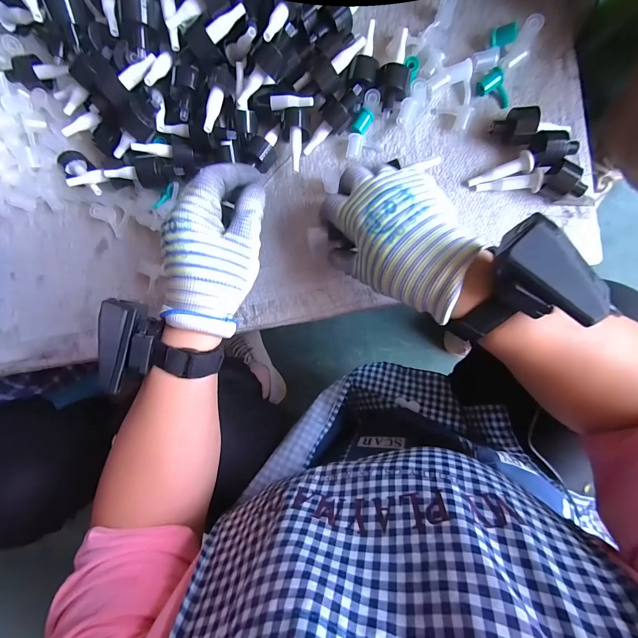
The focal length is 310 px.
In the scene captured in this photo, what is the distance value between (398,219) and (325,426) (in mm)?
268

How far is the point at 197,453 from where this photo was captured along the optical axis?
0.908 ft

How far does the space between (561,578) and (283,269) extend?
1.013 feet

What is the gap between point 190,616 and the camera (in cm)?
19.5

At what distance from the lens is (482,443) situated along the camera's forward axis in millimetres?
355

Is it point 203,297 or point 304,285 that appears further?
point 304,285

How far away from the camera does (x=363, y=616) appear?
0.155 meters

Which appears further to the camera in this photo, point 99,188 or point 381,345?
point 381,345

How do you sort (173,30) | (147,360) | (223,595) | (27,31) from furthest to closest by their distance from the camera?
(27,31) > (173,30) > (147,360) > (223,595)

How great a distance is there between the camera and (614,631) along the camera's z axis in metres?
0.131

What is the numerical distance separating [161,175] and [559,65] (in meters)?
0.404

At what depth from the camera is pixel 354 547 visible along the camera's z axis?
7.46 inches

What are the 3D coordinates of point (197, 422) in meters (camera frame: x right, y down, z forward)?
(-0.111, 0.095, 0.280)

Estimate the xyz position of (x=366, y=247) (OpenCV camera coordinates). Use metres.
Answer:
(0.038, -0.058, 0.247)

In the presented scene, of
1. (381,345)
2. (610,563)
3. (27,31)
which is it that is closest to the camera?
(610,563)

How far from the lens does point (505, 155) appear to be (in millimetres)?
306

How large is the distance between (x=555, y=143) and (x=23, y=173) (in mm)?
548

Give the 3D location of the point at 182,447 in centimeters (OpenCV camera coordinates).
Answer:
(-12.1, 11.4, 27.2)

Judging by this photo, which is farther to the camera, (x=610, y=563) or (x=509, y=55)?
(x=509, y=55)

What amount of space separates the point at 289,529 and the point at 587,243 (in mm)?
375

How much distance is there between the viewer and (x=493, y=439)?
0.342m

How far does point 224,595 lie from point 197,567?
39 millimetres

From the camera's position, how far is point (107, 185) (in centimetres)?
33.4
